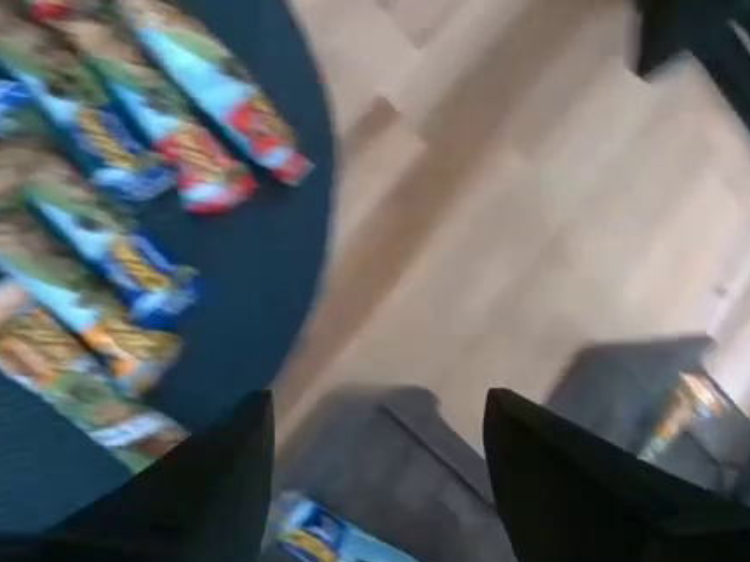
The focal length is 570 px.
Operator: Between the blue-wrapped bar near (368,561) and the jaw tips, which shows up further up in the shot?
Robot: the jaw tips
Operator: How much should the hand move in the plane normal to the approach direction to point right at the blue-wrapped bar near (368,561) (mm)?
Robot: 13 millimetres right / 189 millimetres down
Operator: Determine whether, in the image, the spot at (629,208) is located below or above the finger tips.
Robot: above
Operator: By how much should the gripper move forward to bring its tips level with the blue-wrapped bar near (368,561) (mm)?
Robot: ~155 millimetres
